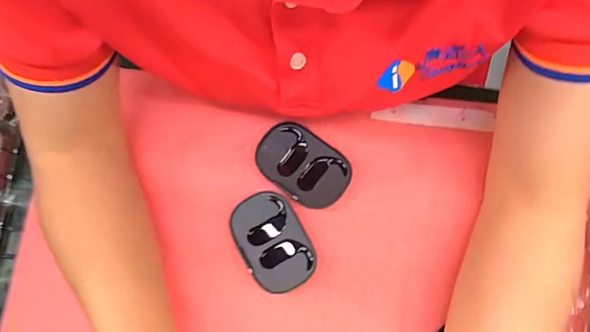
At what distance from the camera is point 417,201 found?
38.3 centimetres

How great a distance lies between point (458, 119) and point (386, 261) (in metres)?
0.149

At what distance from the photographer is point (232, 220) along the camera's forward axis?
0.381 meters

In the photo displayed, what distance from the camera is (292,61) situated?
0.998ft

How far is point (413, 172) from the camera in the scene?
38.9cm

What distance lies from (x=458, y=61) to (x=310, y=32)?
0.323 feet

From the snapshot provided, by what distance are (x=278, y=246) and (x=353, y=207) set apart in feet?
0.252

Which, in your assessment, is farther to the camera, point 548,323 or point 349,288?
point 349,288

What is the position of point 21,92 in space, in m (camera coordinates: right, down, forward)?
(-0.192, -0.051, 0.317)

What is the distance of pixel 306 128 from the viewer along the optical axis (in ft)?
1.314

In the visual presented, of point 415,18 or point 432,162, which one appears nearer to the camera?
point 415,18

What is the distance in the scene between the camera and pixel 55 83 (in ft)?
1.011

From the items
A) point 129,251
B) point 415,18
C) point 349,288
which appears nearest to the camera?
point 415,18

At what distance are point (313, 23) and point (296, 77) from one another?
0.155ft

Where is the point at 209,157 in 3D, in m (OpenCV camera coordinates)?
(-0.081, -0.008, 0.418)

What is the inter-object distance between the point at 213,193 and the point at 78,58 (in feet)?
0.527

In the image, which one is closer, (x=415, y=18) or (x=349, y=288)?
(x=415, y=18)

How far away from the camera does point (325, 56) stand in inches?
11.69

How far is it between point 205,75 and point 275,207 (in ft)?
0.419

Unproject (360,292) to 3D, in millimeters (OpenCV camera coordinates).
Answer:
(58, 112, 371)

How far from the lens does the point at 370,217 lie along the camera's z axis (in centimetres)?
38.8

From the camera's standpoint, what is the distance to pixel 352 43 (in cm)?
28.1

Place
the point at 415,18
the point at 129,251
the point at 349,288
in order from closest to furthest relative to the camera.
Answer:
1. the point at 415,18
2. the point at 129,251
3. the point at 349,288
